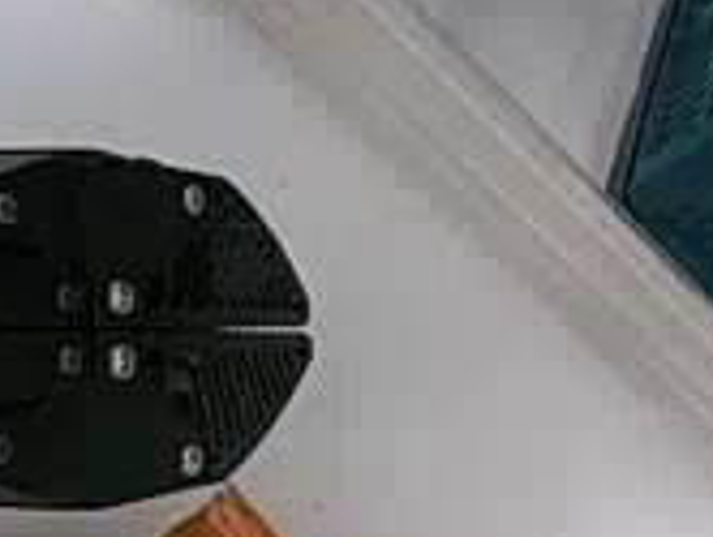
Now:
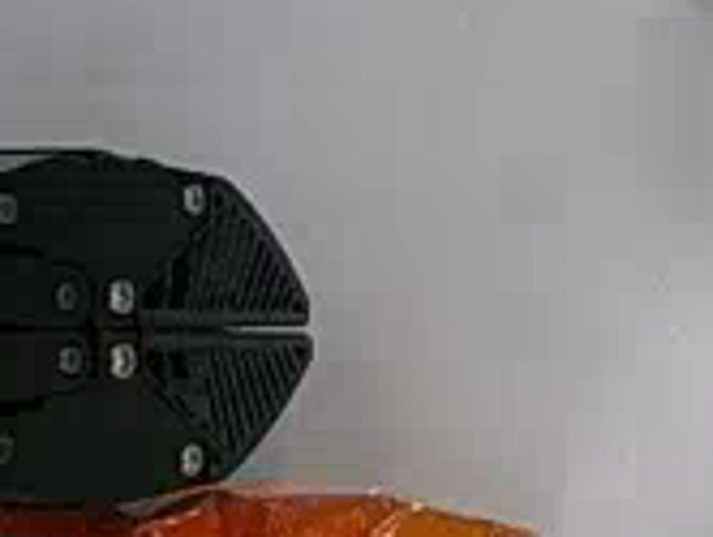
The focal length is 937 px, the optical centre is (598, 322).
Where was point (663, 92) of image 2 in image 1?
[648, 525]
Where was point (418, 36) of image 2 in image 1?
[422, 523]
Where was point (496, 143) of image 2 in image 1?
out of view
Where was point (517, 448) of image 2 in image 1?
out of view
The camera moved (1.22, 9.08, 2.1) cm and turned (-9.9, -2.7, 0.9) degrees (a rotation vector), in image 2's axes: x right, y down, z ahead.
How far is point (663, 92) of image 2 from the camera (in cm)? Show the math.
In image 1: (648, 525)
Lens distortion: small
With the camera's turn undone = (648, 525) rotated by (9.9, 2.7, -0.9) degrees = (693, 359)
Disparity in y = 359 − 92 = 267 px
Pixels from centre = 359 − 322 = 37 px
Depth = (focal length × move down − pixels from centre × move ahead) ÷ disparity = (937 × 9.08 − 37 × 2.1) ÷ 267 = (8507.96 − 77.7) ÷ 267 = 8430.26 ÷ 267 = 31.6 cm
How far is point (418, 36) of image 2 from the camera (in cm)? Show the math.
In image 1: (422, 523)
Lens distortion: small
With the camera's turn undone = (422, 523) rotated by (9.9, 2.7, -0.9) degrees = (473, 360)
Disparity in y = 360 − 36 = 324 px
Pixels from centre = 360 − 322 = 38 px
Depth = (focal length × move down − pixels from centre × move ahead) ÷ disparity = (937 × 9.08 − 38 × 2.1) ÷ 324 = (8507.96 − 79.8) ÷ 324 = 8428.16 ÷ 324 = 26.0 cm
